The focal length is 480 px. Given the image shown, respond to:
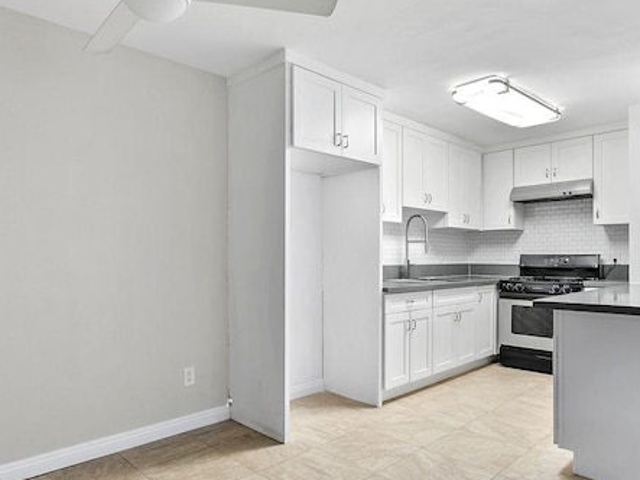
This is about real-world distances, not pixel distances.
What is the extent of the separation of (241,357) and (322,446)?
0.79m

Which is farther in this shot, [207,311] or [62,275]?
[207,311]

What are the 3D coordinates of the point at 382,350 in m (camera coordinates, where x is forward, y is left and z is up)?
(3.59, -0.46, -0.83)

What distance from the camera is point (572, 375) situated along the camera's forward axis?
2.43 m

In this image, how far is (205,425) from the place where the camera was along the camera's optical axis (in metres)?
3.15

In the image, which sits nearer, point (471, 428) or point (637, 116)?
point (471, 428)

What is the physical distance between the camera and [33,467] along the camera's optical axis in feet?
7.93

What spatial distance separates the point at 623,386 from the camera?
2281 mm

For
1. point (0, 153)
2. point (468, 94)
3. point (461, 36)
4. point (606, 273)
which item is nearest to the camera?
point (0, 153)

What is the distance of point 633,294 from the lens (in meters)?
2.56

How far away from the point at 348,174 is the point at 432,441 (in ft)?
6.58

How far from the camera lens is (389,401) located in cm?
368

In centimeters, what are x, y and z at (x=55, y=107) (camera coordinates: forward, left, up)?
(256, 144, 72)

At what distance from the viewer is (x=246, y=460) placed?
2640 mm

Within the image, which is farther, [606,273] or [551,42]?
[606,273]

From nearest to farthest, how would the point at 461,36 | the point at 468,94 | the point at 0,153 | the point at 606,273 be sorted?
the point at 0,153, the point at 461,36, the point at 468,94, the point at 606,273

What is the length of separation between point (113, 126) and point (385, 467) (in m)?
2.45

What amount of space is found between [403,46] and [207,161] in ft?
4.75

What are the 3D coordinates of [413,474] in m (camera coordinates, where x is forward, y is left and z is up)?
(2.46, -0.48, -1.20)

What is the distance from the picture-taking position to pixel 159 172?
9.76ft

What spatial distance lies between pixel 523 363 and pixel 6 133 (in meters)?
4.55

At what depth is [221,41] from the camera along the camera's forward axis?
9.18ft

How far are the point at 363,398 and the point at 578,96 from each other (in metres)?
2.86
